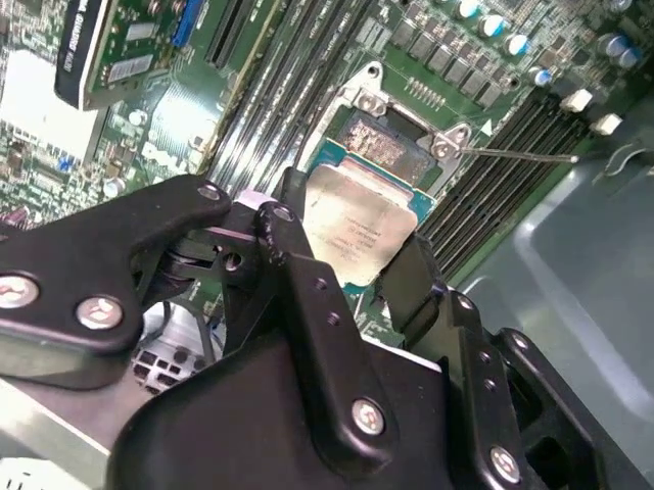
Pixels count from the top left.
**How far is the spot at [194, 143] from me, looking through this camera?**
219 mm

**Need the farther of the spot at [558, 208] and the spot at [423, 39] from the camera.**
the spot at [558, 208]

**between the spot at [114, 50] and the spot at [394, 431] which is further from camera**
the spot at [114, 50]

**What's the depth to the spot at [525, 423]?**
102 mm

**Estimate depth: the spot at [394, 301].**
146 mm

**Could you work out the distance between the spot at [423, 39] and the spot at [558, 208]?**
116 mm

